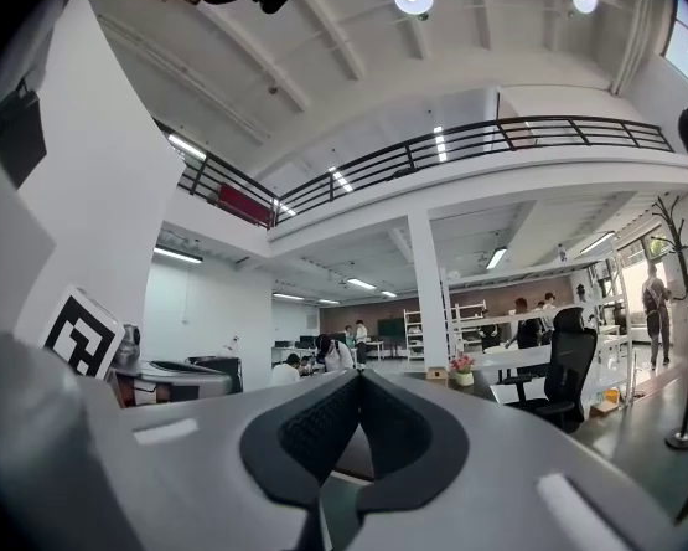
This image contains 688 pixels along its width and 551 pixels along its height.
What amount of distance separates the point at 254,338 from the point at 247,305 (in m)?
0.691

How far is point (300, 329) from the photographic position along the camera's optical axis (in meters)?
5.794

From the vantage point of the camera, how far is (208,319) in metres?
3.025

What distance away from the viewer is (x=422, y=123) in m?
3.706

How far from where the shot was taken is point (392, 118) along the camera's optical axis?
3742 millimetres

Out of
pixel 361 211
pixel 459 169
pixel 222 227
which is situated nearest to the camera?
pixel 459 169

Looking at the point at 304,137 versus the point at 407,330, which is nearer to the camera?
the point at 304,137

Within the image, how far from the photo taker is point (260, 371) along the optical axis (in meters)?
3.589

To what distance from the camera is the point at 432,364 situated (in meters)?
1.404

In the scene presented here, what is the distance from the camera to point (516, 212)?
6.414 ft

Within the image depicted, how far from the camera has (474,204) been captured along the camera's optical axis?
156.4 cm

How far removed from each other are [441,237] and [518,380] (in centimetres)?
239.6

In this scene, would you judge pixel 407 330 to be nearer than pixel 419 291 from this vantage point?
No

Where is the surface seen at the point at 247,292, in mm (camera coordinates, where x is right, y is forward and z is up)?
(-2044, 3769, -334)

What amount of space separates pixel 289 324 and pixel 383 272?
129.08 inches

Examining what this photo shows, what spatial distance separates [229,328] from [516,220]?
17.109 ft

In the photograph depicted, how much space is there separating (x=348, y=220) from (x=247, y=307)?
2.874m

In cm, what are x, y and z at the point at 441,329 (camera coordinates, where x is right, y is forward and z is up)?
(83.7, 143.4, -46.2)

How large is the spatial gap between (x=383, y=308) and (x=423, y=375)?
4713mm

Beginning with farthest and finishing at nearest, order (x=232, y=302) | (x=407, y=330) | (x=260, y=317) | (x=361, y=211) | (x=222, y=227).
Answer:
(x=407, y=330) → (x=260, y=317) → (x=232, y=302) → (x=222, y=227) → (x=361, y=211)

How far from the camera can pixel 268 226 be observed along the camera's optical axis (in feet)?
10.618

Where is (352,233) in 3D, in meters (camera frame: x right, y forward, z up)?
(0.101, 2.247, 0.504)

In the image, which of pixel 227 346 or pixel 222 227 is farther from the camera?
pixel 227 346
